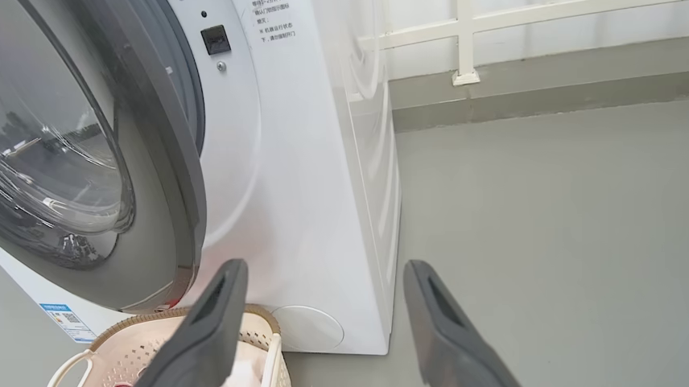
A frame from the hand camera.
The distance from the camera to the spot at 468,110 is 111.7 cm.
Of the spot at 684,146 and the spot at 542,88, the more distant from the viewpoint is the spot at 542,88.
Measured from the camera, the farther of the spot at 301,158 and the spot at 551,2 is the spot at 551,2.
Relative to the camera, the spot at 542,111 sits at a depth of 109.4 cm.
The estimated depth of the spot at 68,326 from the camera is 67.0 cm.
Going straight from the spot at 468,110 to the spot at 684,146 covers 47.0 cm.
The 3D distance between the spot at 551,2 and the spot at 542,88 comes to 25.6 cm.
